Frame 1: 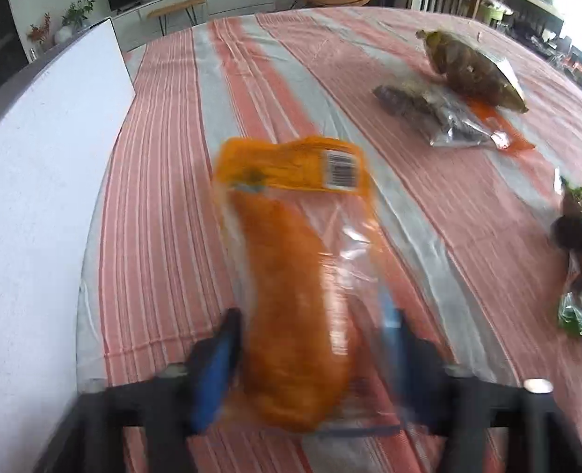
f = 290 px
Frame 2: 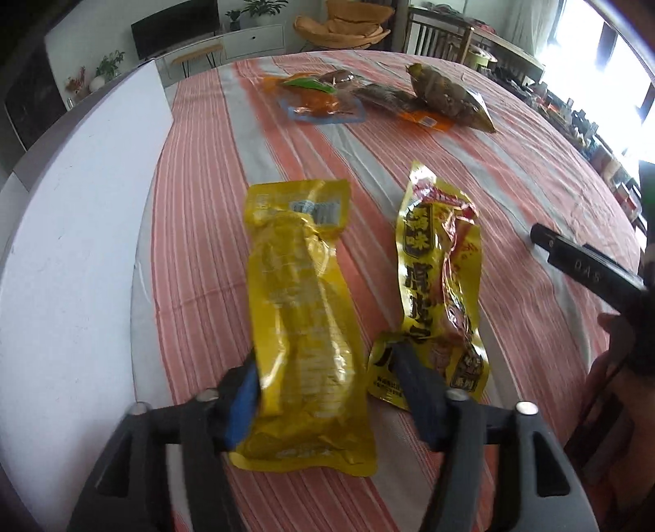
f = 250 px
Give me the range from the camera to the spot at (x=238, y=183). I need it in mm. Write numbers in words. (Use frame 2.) one hundred seventy-five millimetres
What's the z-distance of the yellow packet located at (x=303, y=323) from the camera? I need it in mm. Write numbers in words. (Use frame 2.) one hundred six millimetres
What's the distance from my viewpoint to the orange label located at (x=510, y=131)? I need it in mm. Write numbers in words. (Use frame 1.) one hundred ninety-five millimetres
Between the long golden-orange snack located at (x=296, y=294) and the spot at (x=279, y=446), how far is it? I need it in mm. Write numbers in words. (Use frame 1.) sixty-five millimetres
